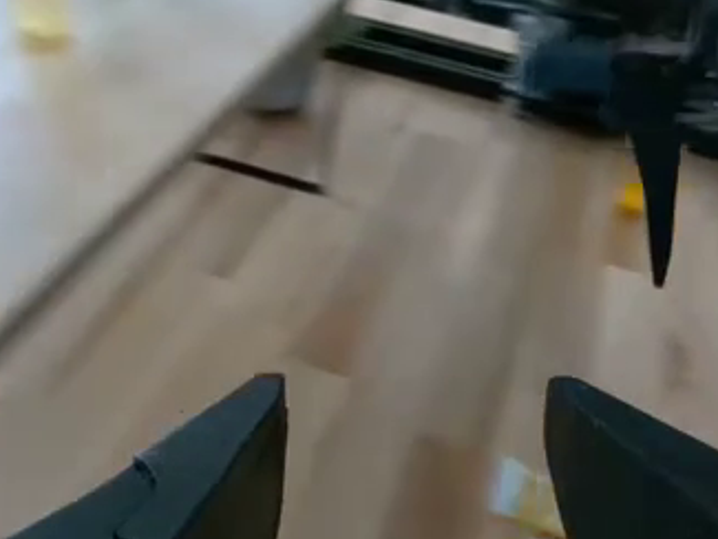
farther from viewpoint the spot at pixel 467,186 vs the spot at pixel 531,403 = the spot at pixel 467,186
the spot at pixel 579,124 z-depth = 65 cm
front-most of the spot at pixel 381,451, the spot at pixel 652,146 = the spot at pixel 652,146
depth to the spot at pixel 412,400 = 39 cm
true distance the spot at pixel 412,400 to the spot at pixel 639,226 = 26 cm
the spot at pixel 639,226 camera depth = 54 cm
